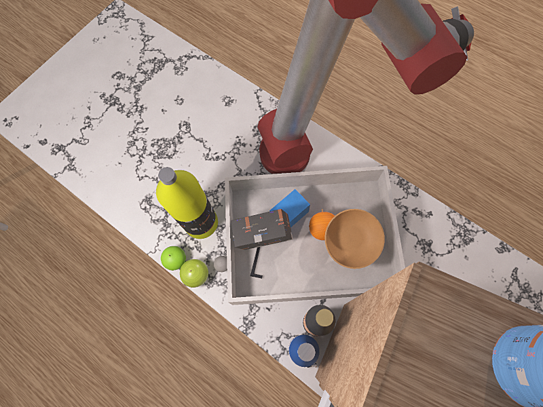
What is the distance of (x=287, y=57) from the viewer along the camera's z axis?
1.993 metres

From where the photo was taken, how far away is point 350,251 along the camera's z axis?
36.54 inches

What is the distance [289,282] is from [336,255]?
135mm

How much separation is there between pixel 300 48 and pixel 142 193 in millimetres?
583

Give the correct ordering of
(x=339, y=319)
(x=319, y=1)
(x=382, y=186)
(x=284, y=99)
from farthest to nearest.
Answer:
(x=382, y=186) > (x=339, y=319) > (x=284, y=99) > (x=319, y=1)

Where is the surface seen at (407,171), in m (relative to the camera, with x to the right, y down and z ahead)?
(0.612, -0.145, 1.768)

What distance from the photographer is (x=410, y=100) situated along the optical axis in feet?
6.196

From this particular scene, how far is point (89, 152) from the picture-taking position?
1.089m

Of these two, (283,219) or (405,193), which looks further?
(405,193)

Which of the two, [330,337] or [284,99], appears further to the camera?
[330,337]

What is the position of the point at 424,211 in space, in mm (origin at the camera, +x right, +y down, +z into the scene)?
(390, 20, 1000)

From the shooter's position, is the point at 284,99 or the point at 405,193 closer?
the point at 284,99

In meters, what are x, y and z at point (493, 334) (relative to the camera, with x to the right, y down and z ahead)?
(0.224, 0.131, 0.395)

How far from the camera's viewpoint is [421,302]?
1.339 feet

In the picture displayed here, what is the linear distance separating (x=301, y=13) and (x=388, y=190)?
4.940 feet

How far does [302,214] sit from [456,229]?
0.387 meters

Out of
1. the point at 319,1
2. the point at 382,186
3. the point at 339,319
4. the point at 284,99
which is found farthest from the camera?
the point at 382,186

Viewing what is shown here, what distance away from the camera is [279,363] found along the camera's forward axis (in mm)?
1524

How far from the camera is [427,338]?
39.6 centimetres

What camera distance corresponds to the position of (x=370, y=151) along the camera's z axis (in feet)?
5.927

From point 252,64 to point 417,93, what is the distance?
55.59 inches

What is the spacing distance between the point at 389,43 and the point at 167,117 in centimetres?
67.7

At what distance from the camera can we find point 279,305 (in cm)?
93.7
